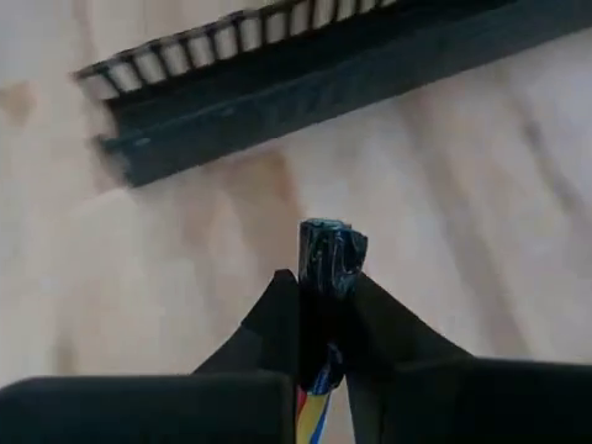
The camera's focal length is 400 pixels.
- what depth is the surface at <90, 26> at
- The camera is 0.247 m from the surface at <90, 26>.
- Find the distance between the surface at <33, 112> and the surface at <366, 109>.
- Just about 0.200 m.
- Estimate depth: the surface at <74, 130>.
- Roughly 0.229 m from the viewpoint.
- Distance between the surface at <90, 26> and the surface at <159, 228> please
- Looks like 0.144 m.
